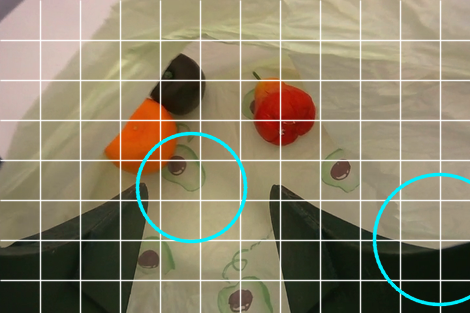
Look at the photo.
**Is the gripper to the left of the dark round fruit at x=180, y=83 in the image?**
no

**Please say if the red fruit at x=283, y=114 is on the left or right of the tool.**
right

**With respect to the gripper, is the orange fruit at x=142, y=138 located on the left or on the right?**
left

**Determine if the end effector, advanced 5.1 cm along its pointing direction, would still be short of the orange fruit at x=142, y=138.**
yes

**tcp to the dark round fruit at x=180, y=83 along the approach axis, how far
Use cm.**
15.7

